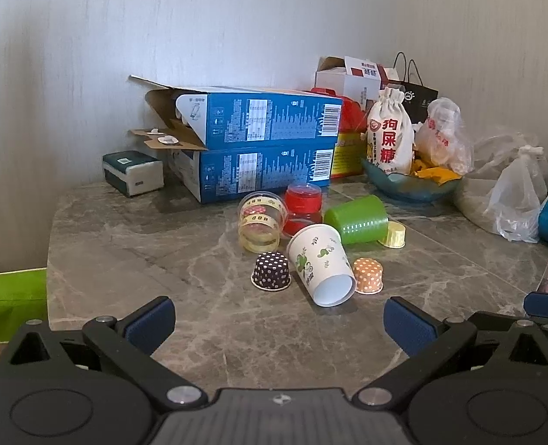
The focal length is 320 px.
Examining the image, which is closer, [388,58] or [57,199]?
[57,199]

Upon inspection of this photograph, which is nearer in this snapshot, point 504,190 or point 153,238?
point 153,238

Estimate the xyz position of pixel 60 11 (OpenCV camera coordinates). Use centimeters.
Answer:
(-46.9, -46.6, 47.7)

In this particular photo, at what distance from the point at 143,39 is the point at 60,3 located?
0.760ft

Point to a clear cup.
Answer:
[260,222]

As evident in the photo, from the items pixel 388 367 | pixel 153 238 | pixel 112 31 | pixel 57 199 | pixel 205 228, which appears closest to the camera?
pixel 388 367

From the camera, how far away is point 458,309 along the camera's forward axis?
36.4 cm

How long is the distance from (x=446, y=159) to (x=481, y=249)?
0.23 metres

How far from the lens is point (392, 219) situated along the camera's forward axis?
59.9 cm

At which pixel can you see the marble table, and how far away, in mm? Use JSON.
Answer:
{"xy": [149, 248], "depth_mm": 453}

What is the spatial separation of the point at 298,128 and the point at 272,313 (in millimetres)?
410

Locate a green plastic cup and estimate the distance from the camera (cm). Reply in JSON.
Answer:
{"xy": [357, 219], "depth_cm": 47.3}

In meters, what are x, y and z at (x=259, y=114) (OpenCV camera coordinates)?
(-0.027, -0.199, 0.574)

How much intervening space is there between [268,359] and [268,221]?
197mm

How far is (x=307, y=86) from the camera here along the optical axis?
3.042 ft

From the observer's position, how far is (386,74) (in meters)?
0.93

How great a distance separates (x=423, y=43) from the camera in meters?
0.95

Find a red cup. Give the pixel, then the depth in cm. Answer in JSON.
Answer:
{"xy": [301, 206], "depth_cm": 49.3}

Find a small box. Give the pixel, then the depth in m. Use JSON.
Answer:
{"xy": [132, 173], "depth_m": 0.597}

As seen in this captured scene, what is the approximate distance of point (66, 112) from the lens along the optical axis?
0.59 m

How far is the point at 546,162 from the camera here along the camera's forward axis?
0.60 m

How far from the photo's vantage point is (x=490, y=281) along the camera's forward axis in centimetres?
41.9
